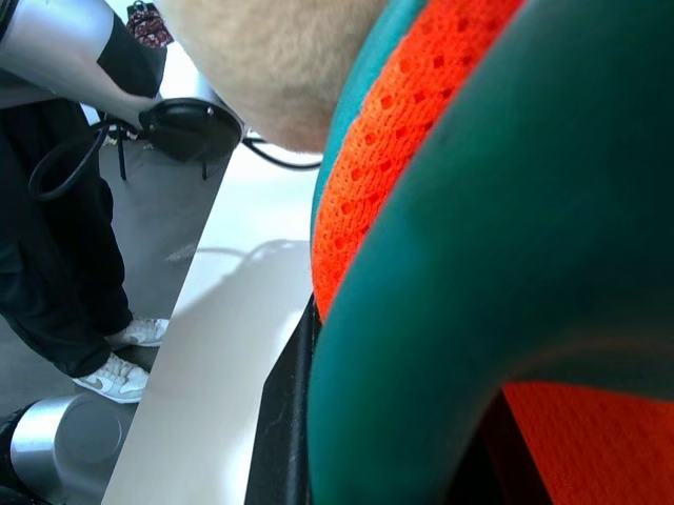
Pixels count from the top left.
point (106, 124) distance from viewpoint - 29 centimetres
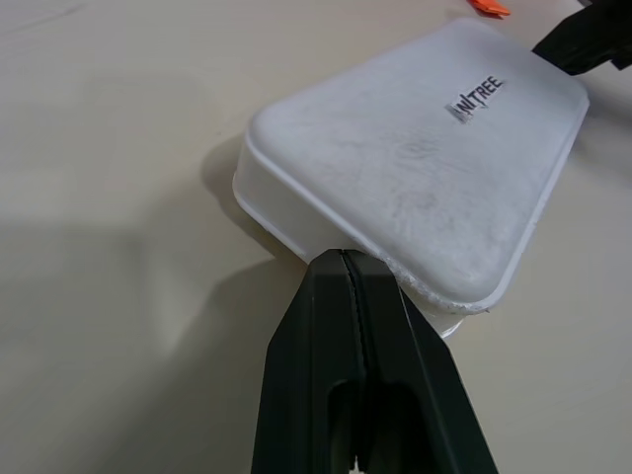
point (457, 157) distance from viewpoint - 12 centimetres
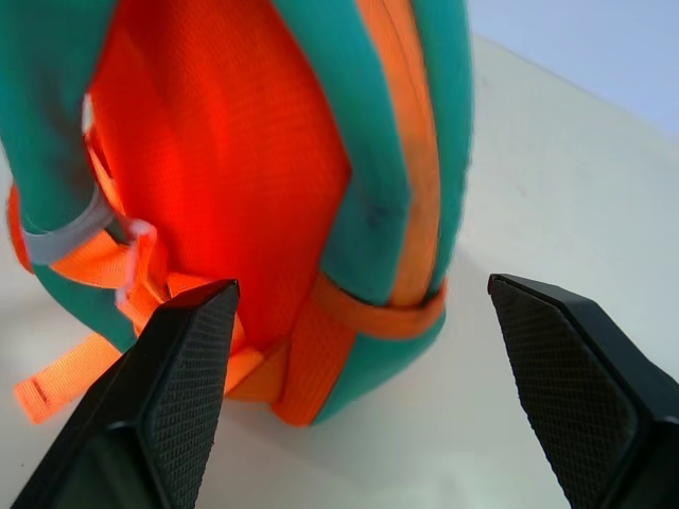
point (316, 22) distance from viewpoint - 8 centimetres
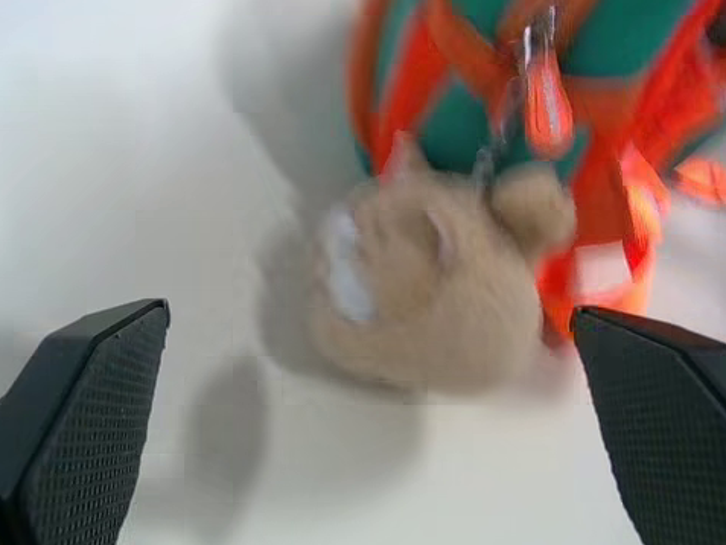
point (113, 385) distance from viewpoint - 8 centimetres
